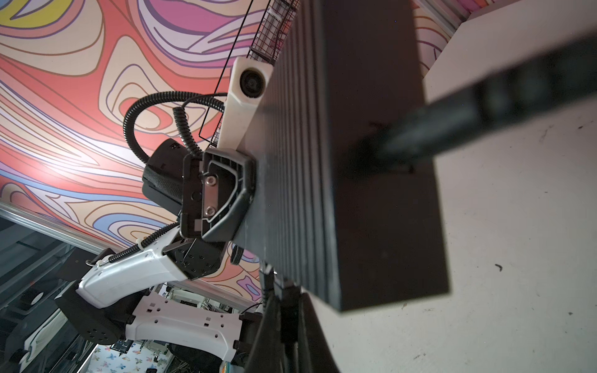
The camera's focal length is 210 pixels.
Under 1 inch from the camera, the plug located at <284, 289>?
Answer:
no
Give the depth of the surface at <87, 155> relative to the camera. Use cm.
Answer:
58.7 centimetres
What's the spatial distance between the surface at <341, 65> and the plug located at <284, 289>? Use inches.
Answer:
2.9 inches
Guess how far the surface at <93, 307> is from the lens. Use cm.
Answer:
34.7 centimetres
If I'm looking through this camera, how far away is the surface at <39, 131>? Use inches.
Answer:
21.9 inches
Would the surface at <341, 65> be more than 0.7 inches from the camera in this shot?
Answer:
yes
